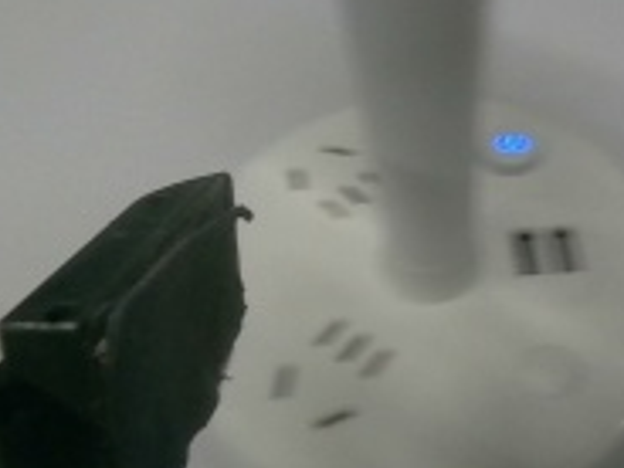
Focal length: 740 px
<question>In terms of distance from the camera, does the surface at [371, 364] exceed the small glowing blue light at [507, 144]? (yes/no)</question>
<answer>No</answer>
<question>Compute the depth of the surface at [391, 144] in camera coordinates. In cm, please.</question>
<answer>I'd estimate 12.9 centimetres.</answer>
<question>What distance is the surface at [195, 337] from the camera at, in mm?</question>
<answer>The depth is 85 millimetres.</answer>
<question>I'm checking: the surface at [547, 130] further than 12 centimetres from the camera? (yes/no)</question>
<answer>Yes</answer>
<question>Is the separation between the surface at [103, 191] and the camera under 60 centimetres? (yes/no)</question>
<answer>Yes</answer>
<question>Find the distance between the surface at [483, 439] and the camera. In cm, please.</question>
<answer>That's 14.3 centimetres.</answer>
